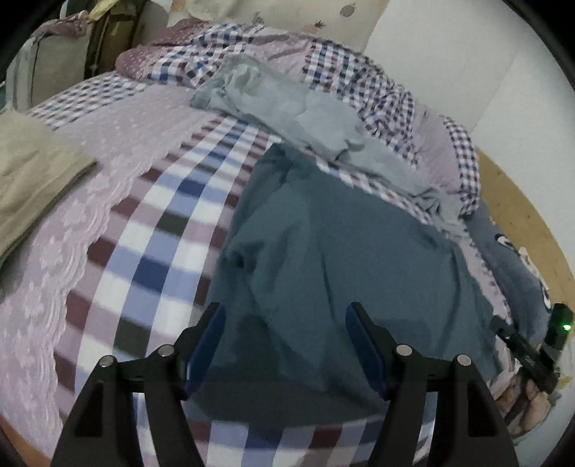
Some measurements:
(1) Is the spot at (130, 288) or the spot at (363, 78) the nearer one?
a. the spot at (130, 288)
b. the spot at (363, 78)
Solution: a. the spot at (130, 288)
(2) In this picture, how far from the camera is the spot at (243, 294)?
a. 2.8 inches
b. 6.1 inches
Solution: b. 6.1 inches
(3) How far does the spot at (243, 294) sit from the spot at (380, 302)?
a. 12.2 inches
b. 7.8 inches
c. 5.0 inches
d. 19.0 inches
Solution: c. 5.0 inches
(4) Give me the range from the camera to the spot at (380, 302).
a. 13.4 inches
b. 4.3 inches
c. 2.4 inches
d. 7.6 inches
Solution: d. 7.6 inches
